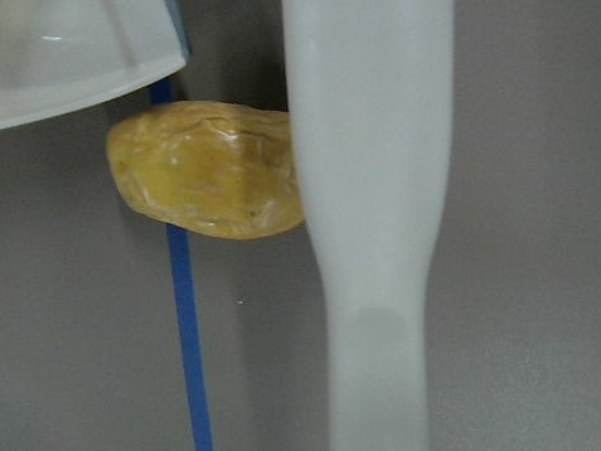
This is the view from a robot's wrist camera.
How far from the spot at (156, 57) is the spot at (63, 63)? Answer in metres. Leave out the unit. 0.044
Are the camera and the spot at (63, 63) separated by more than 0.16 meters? yes
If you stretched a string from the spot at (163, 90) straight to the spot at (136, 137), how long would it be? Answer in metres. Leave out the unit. 0.042
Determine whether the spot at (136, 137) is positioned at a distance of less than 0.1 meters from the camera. no
